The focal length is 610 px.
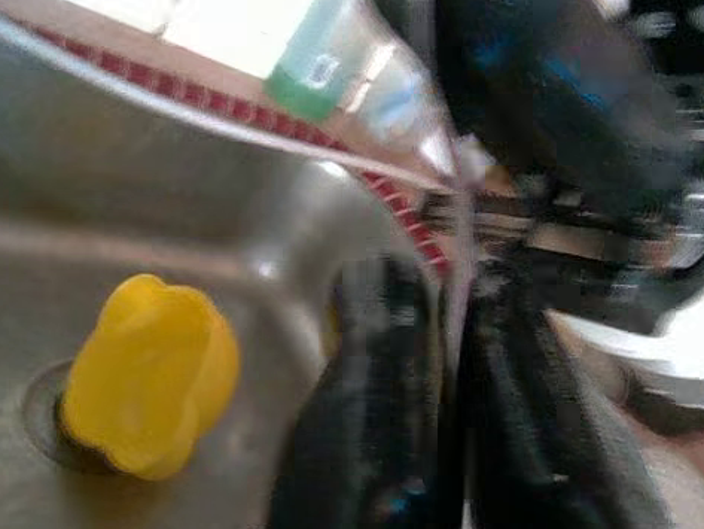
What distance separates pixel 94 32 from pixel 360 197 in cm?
23.2

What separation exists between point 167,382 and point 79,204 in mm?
162

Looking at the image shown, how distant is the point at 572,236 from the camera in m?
0.14

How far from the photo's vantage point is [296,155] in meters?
0.49

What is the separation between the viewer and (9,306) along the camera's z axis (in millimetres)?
414

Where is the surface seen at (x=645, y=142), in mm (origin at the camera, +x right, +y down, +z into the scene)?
(48, -20, 95)

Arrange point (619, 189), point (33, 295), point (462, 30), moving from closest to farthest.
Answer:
point (462, 30) → point (619, 189) → point (33, 295)

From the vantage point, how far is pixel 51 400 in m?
0.39

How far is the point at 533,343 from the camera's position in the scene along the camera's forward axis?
71 mm

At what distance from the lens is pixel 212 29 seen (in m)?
0.50

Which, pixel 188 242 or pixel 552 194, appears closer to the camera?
pixel 552 194

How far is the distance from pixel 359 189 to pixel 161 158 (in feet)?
0.53

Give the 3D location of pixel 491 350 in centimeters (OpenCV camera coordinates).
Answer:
(1.7, 1.0, 7.0)

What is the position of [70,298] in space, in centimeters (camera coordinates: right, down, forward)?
(-20.0, 2.4, 44.4)

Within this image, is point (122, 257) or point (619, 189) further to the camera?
point (122, 257)

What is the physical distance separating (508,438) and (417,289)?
0.03 metres

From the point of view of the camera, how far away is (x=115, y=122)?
0.41 metres

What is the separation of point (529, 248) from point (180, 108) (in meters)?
0.34

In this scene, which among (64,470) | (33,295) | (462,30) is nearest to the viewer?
(462,30)

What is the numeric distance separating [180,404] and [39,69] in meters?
0.21

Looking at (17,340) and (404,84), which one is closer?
(17,340)

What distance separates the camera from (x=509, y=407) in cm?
6.3

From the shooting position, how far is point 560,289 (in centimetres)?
14.1
